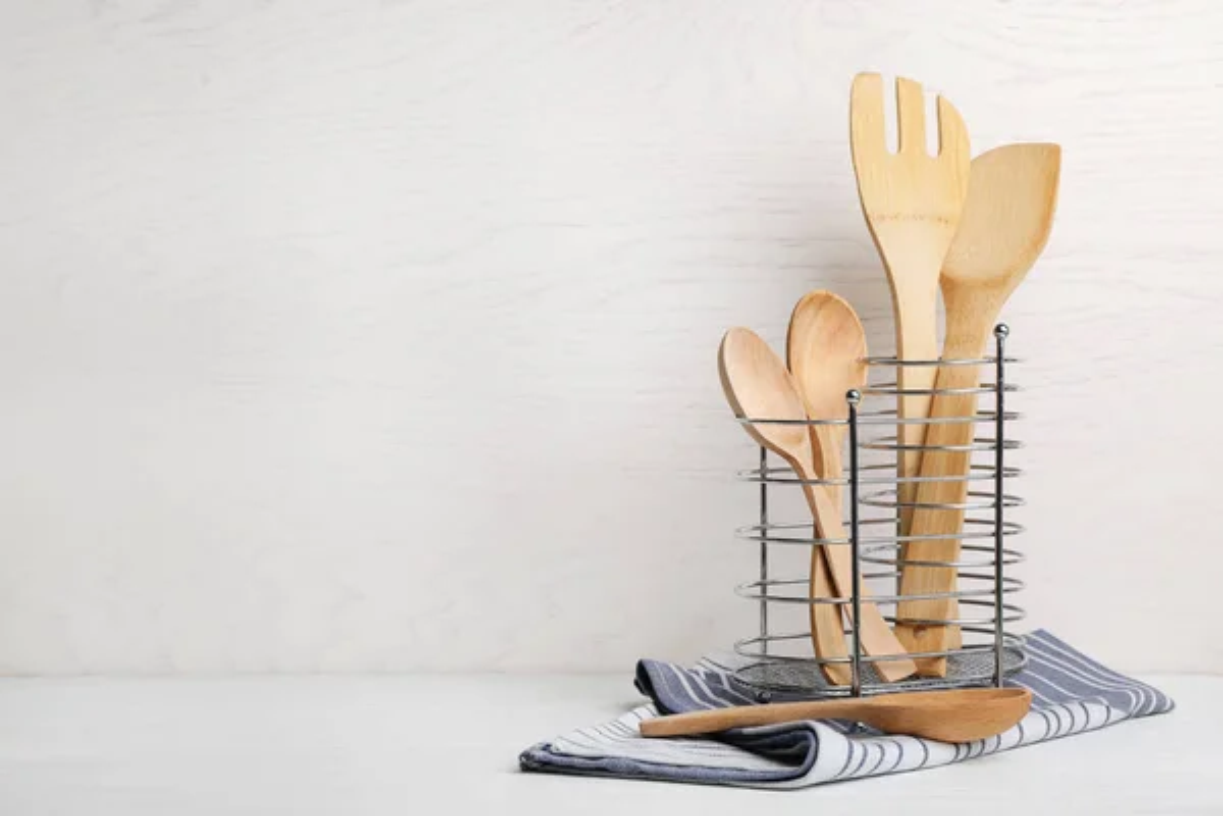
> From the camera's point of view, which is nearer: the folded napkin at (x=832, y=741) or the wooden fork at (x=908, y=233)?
the folded napkin
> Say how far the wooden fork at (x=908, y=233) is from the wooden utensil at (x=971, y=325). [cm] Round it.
about 6 cm
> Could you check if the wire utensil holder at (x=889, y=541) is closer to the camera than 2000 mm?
yes
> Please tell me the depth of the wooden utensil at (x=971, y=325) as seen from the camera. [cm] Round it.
about 125 cm
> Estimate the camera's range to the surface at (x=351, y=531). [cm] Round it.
about 134 cm
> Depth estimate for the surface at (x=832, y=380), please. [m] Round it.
about 1.22 m
